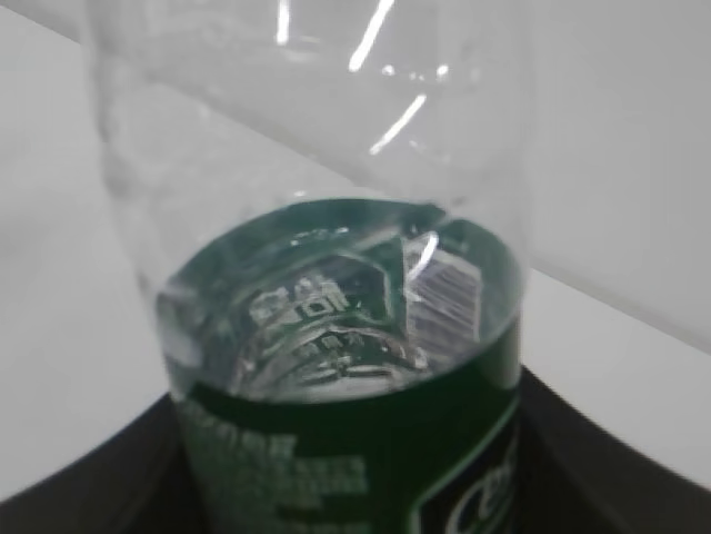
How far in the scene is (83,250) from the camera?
1.189ft

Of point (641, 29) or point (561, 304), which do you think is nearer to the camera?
point (641, 29)

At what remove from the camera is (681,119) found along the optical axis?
34.5 cm

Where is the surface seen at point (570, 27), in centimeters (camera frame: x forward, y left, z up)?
(33.8, -13.1, 13.5)

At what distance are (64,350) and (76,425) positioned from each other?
0.153 feet

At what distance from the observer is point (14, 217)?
36.6cm

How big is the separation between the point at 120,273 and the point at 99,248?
25mm

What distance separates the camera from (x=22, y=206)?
37.3 cm

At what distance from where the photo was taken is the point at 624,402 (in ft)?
1.300

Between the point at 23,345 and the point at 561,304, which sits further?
the point at 561,304

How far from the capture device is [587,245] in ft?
1.421

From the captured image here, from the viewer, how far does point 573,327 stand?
1.408 ft

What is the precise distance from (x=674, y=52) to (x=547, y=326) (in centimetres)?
20.6

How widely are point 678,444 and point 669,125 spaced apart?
8.55 inches

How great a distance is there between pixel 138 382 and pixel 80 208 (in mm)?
143

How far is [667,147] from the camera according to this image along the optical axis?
1.181 ft

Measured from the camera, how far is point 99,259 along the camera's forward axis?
1.186 feet

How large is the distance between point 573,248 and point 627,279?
48 millimetres

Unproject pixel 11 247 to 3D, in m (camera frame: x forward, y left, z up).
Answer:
(0.350, 0.220, 0.000)

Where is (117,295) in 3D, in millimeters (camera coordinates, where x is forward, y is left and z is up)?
(348, 153, -31)
